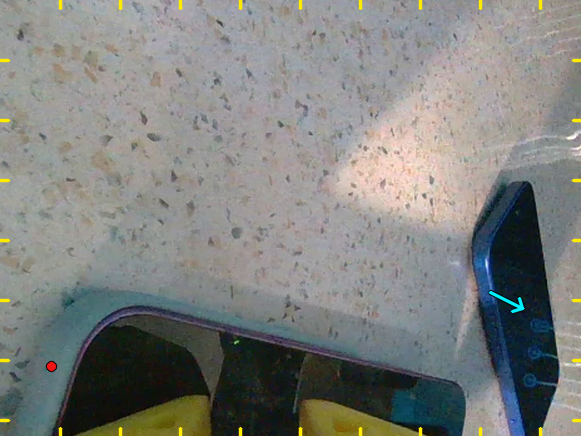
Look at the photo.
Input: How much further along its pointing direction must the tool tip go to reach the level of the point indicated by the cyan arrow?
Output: 14.6 centimetres.
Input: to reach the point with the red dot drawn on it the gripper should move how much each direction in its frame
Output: The move is 3.5 centimetres to the left, 1.6 centimetres up and 0.2 centimetres back.
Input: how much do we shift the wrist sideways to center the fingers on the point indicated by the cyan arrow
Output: 14.0 centimetres to the right, more or less.
